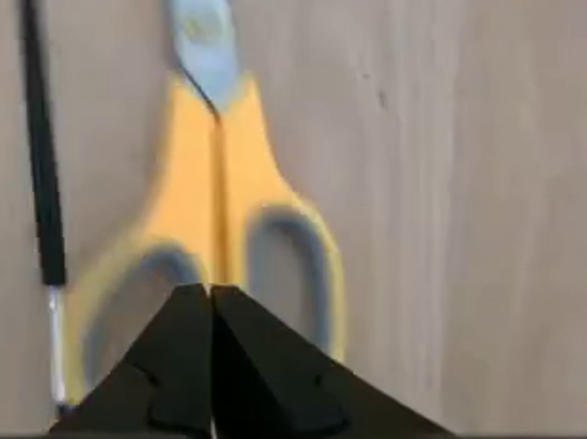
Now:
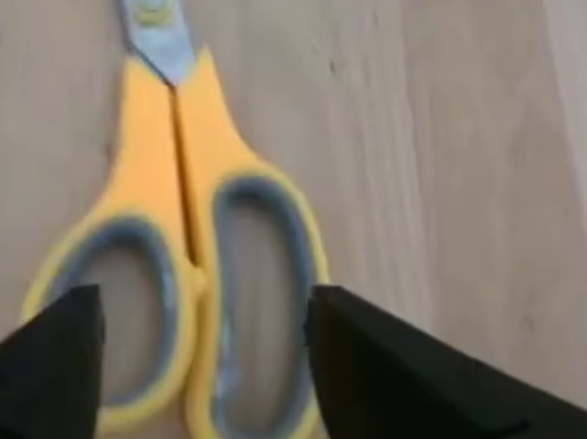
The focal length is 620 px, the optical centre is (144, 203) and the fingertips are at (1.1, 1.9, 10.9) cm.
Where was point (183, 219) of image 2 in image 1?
[218, 248]
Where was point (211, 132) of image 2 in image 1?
[251, 163]
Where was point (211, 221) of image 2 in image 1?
[244, 253]
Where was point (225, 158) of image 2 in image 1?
[261, 190]
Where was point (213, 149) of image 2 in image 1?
[251, 180]
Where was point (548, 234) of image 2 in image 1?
[568, 282]
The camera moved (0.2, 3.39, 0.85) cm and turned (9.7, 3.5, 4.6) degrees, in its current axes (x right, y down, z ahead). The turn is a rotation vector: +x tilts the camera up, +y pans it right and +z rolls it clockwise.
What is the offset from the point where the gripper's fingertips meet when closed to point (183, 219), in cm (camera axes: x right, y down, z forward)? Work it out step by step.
In image 1: (218, 248)
Lens distortion: small
Corrected for the turn = (218, 248) rotated by (-9.7, -3.5, -4.6) degrees = (189, 350)
Shift in y = 350 - 219 = 131 px
Pixels from centre = 350 - 203 = 147 px
Depth = (focal length * move down - pixels from centre * move ahead) / shift = (620 * 3.39 - 147 * 0.85) / 131 = (2101.8 - 124.95) / 131 = 1976.85 / 131 = 15.1 cm
Right of the camera = (x - centre x) * depth / focal length = (183 - 144) * 15.1 / 620 = 0.9 cm
Down from the camera = (y - centre y) * depth / focal length = (219 - 203) * 15.1 / 620 = 0.4 cm
From the fingertips = (right, down, depth) - fingertips = (0.9, 0.4, 15.1) - (1.1, 1.9, 10.9) = (-0.2, -1.5, 4.2) cm
Between the fingers? no
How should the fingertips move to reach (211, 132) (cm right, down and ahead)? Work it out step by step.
In image 1: (251, 163)
Lens distortion: small
Corrected for the turn = (251, 163) rotated by (-9.7, -3.5, -4.6) degrees = (213, 261)
Shift in y = 261 - 132 = 129 px
Pixels from centre = 261 - 203 = 58 px
Depth = (focal length * move down - pixels from centre * move ahead) / shift = (620 * 3.39 - 58 * 0.85) / 129 = (2101.8 - 49.3) / 129 = 2052.5 / 129 = 15.9 cm
Right of the camera = (x - centre x) * depth / focal length = (211 - 144) * 15.9 / 620 = 1.7 cm
Down from the camera = (y - centre y) * depth / focal length = (132 - 203) * 15.9 / 620 = -1.8 cm
From the fingertips = (right, down, depth) - fingertips = (1.7, -1.8, 15.9) - (1.1, 1.9, 10.9) = (0.6, -3.7, 5.0) cm
Between the fingers? no
